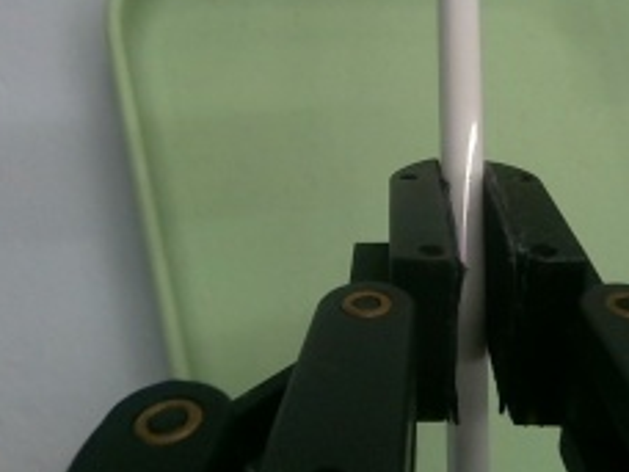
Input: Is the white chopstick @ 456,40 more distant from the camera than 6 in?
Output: Nope
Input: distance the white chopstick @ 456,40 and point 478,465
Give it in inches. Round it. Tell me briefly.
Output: Best guess: 3 in.
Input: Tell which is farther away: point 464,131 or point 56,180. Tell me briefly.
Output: I think point 56,180.
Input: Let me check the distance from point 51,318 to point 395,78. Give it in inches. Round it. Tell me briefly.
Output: Estimated: 4 in.
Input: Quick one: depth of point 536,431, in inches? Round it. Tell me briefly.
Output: Somewhere near 6 in.
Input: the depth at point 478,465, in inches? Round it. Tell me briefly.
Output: Around 4 in.
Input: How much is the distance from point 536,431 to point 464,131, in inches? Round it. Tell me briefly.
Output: Close to 4 in.
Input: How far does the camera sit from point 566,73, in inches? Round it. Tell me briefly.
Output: Its depth is about 8 in.
